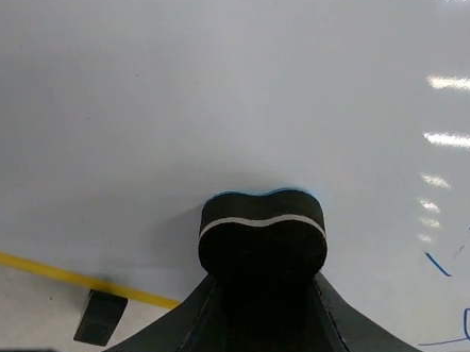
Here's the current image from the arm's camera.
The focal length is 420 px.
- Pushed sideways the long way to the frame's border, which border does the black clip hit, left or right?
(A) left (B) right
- B
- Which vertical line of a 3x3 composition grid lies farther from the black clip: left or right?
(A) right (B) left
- A
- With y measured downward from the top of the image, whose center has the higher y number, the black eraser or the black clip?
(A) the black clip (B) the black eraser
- A
